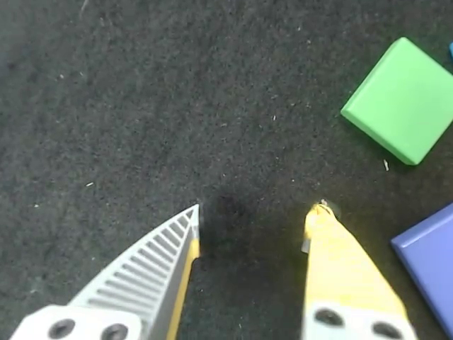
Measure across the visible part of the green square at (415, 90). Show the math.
Real size: about 3.5 cm
Opposite edges: (376, 141), (437, 63)
Size in pixels = sqrt((437 - 376)^2 + (141 - 63)^2) = 99 px
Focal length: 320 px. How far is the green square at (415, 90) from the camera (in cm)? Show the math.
Depth = focal length * real size / size in pixels = 320 * 3.5 / 99 = 11.3 cm
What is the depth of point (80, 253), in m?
0.134
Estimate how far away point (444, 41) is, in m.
0.127
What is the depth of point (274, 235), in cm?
13.2
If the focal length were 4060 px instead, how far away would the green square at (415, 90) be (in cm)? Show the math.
Depth = focal length * real size / size in pixels = 4060 * 3.5 / 99 = 143.5 cm
